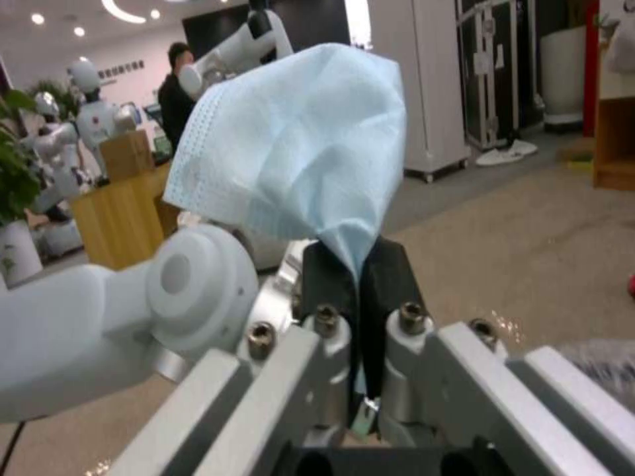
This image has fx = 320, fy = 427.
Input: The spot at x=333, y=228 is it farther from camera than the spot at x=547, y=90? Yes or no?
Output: no
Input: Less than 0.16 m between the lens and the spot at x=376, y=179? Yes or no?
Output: yes
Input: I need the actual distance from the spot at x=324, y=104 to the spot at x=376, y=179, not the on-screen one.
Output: 0.03 m
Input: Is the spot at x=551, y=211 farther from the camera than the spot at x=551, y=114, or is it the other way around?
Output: The farther one is the spot at x=551, y=114.
